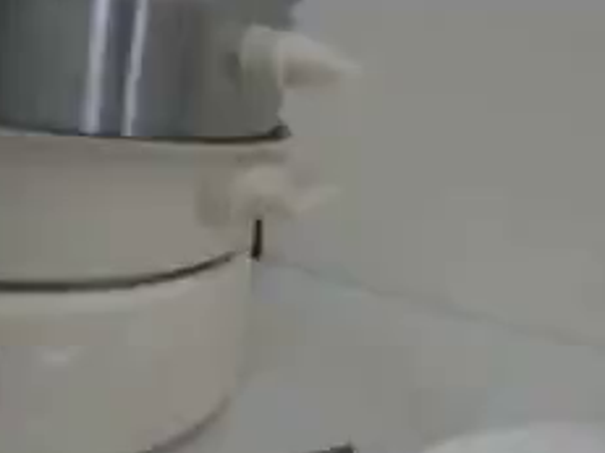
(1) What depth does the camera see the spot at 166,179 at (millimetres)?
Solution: 357 millimetres
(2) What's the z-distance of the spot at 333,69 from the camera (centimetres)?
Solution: 37.8 centimetres
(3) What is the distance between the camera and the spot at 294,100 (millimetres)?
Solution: 719 millimetres
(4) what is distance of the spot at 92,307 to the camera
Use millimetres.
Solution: 360 millimetres
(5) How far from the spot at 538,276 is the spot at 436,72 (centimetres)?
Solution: 18.0 centimetres
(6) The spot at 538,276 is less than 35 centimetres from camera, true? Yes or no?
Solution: No
